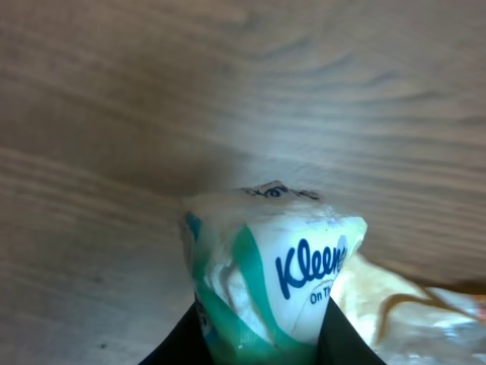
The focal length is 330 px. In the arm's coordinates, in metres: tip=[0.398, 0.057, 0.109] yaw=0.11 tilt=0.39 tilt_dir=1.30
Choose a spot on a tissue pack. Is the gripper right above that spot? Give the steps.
Tissue pack: at (274, 269)
Spot straight below the gripper: (260, 299)
Error right in the image ≈ -0.003 m
Error up in the image ≈ 0.020 m
Image right, in the arm's axes = (cos(yaw), sin(yaw)) = (cos(0.11), sin(0.11)) = (0.994, 0.110)
Image up, in the arm's axes = (-sin(yaw), cos(yaw)) = (-0.110, 0.994)
Move = error right × image right + error up × image up = -0.003 × (0.994, 0.110) + 0.020 × (-0.110, 0.994) = (-0.005, 0.020) m
New position = tip + move = (0.398, 0.057) + (-0.005, 0.020) = (0.393, 0.077) m
Distance to move = √((-0.005)² + 0.020²) = 0.021 m
Lined up (within 0.02 m)? 0.021 ≥ 0.02, so no
